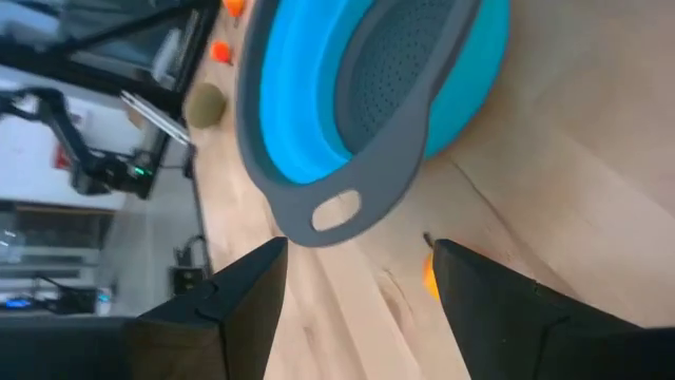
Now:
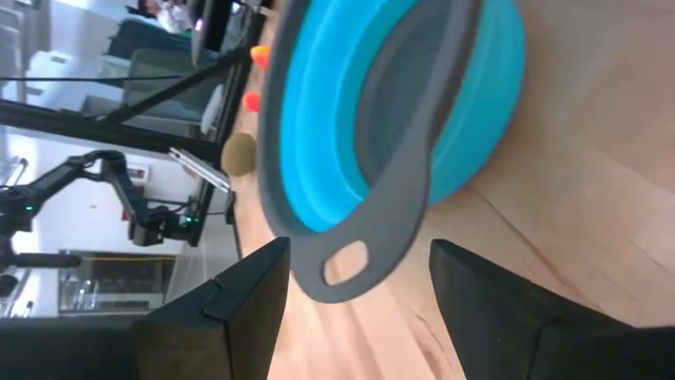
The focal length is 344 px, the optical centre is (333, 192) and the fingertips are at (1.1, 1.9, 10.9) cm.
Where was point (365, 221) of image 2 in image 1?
[359, 173]
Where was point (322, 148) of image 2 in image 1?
[302, 105]
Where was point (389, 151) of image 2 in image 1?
[382, 111]
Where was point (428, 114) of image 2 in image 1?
[431, 79]
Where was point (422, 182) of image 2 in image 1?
[420, 138]
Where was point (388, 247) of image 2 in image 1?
[381, 196]
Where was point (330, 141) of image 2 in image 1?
[311, 100]
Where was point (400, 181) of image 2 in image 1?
[398, 137]
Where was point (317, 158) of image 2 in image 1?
[298, 115]
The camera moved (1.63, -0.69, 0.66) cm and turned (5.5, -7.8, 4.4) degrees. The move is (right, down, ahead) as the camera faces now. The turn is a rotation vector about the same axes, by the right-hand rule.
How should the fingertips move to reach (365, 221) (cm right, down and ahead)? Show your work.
In image 1: (359, 173)
Lens distortion: small
Without the rotation = (359, 173) rotated by (-5.5, 7.8, -4.4) degrees = (407, 202)
Shift in x = 407 - 365 = 42 px
Pixels from centre = 407 - 333 = 74 px
Depth = (focal length · move right - pixels from centre · move ahead) / shift = (344 · 1.63 - 74 · 0.66) / 42 = (560.72 - 48.84) / 42 = 511.88 / 42 = 12.2 cm
Right of the camera = (x - centre x) · depth / focal length = (365 - 333) · 12.2 / 344 = 1.1 cm
Down from the camera = (y - centre y) · depth / focal length = (221 - 192) · 12.2 / 344 = 1.0 cm
Offset = (right, down, depth) - fingertips = (1.1, 1.0, 12.2) - (1.1, 1.9, 10.9) = (0.0, -0.9, 1.3) cm
Is that point where the fingertips would close? maybe
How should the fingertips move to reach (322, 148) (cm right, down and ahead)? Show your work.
In image 1: (302, 105)
Lens distortion: small
Without the rotation = (302, 105) rotated by (-5.5, 7.8, -4.4) degrees = (344, 140)
Shift in x = 344 - 322 = 22 px
Pixels from centre = 344 - 333 = 11 px
Depth = (focal length · move right - pixels from centre · move ahead) / shift = (344 · 1.63 - 11 · 0.66) / 22 = (560.72 - 7.26) / 22 = 553.46 / 22 = 25.2 cm
Right of the camera = (x - centre x) · depth / focal length = (322 - 333) · 25.2 / 344 = -0.8 cm
Down from the camera = (y - centre y) · depth / focal length = (148 - 192) · 25.2 / 344 = -3.2 cm
Offset = (right, down, depth) - fingertips = (-0.8, -3.2, 25.2) - (1.1, 1.9, 10.9) = (-1.9, -5.1, 14.3) cm
Is that point where the fingertips would close? no
